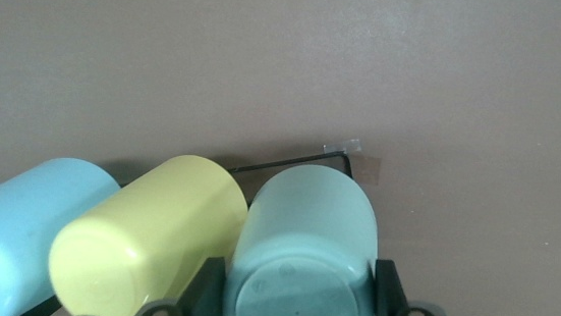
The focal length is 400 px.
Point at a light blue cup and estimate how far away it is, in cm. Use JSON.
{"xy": [299, 281], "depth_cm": 13.3}
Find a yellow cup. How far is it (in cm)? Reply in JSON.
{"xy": [132, 253], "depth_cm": 17.3}
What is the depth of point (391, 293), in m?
0.128
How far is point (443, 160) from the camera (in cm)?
33.2
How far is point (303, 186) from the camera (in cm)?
18.9
